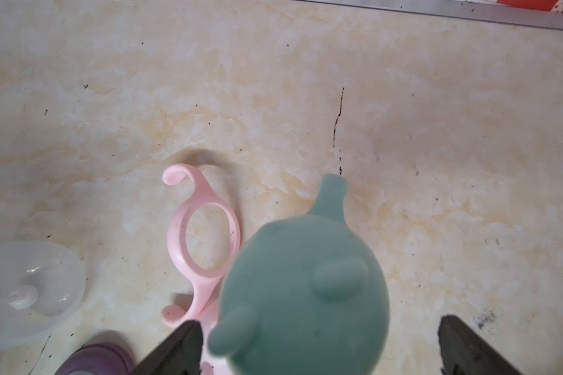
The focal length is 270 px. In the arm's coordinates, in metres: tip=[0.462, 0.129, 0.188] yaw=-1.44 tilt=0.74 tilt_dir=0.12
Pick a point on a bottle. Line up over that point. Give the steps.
Bottle: pixel (6, 290)
Spot straight below the gripper: (317, 296)
Gap right in the image ≈ -0.298 m
Gap up in the image ≈ 0.005 m
Image right, in the arm's axes = (cos(yaw), sin(yaw)) = (cos(-1.44), sin(-1.44)) = (0.130, -0.991)
Image up, in the arm's axes = (-sin(yaw), cos(yaw)) = (0.991, 0.130)
Move = gap right × image right + gap up × image up = -0.298 × (0.130, -0.991) + 0.005 × (0.991, 0.130) = (-0.034, 0.296) m
Target = tip + move = (0.462, 0.129) + (-0.034, 0.296) = (0.428, 0.425) m
Length of the move = √((-0.034)² + 0.296²) = 0.298 m
Already lined up (within 0.02 m)? 0.298 ≥ 0.02, so no
